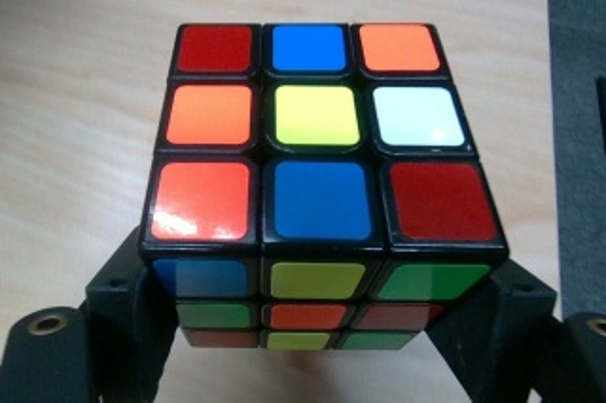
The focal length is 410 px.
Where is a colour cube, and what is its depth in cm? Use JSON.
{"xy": [320, 239], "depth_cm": 5.8}
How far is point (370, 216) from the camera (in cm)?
5.9
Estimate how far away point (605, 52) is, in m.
1.211
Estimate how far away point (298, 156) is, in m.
0.065
